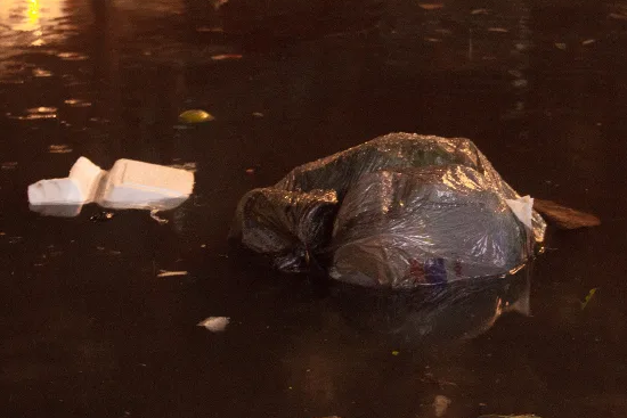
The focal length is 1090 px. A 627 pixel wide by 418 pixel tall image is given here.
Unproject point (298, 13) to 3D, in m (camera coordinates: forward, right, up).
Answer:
(7.88, -0.11, 1.41)

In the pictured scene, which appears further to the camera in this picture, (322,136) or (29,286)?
(322,136)

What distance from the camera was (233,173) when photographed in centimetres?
461

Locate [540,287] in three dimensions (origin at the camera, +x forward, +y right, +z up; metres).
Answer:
(3.52, 0.74, -0.26)

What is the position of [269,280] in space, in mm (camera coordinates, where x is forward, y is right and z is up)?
(3609, -145, -238)

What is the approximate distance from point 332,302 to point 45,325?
0.88m

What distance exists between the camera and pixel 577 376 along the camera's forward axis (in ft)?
9.73

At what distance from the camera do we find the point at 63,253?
3838 millimetres

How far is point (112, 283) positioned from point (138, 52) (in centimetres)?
339

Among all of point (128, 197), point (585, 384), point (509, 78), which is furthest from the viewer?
point (509, 78)

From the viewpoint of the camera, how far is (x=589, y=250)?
12.5ft

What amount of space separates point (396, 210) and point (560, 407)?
0.93m

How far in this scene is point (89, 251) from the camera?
3.85 m

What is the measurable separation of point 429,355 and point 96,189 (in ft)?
5.88

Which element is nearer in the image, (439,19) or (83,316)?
(83,316)

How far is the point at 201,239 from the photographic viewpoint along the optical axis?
3946mm

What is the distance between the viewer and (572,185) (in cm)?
442

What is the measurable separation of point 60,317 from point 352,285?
92cm

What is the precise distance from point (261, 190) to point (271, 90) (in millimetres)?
2092

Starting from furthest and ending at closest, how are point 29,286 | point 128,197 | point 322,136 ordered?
point 322,136
point 128,197
point 29,286

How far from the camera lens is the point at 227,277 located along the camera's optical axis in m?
3.64

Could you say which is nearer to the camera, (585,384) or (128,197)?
(585,384)

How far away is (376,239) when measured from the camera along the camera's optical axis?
347 cm
